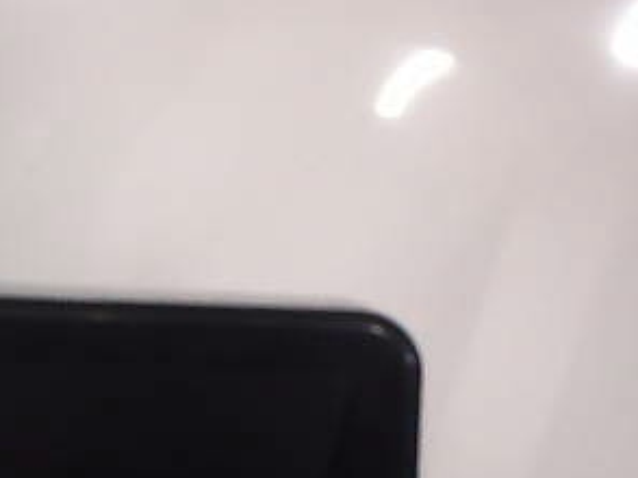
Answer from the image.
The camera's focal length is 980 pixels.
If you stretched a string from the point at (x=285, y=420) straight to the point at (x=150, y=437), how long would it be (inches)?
0.5

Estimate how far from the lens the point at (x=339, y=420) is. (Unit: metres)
0.093

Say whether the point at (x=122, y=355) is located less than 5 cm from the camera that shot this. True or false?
False.

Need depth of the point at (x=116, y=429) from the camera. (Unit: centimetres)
8.9

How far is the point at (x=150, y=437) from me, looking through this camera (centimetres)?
8.9

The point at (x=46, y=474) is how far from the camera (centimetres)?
8.8

